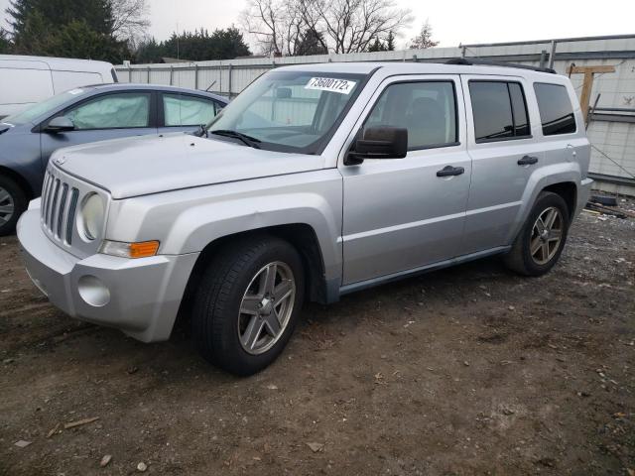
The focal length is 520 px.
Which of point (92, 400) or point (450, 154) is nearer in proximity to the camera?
point (92, 400)

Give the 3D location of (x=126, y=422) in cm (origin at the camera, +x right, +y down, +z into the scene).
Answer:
(-99, 95, 269)

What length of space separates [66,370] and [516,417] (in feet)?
8.66

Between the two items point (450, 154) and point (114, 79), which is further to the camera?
point (114, 79)

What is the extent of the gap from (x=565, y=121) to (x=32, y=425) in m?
4.96

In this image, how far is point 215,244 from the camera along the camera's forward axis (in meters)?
2.94

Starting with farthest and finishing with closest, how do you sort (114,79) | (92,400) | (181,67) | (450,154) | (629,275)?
(181,67) > (114,79) > (629,275) > (450,154) > (92,400)

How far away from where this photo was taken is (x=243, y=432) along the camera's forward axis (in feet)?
8.76

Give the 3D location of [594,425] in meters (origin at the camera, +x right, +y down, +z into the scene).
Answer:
(1.54, 1.04, 2.90)

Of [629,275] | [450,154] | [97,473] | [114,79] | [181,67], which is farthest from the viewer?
[181,67]

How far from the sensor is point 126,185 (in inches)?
102

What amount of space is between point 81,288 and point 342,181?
5.32 ft

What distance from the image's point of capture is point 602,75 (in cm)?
961

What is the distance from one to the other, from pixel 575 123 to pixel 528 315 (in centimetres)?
211

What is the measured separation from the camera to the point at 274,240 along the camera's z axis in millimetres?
3084

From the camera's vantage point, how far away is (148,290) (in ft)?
8.55

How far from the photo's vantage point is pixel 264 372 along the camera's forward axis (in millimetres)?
3236

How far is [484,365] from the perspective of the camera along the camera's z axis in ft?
11.4

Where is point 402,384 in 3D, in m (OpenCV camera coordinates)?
(0.52, 0.90, 3.20)

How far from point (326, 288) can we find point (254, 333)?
58cm

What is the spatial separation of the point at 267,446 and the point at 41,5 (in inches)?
2073

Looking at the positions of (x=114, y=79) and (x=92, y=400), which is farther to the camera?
(x=114, y=79)

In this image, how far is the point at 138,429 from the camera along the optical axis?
265cm
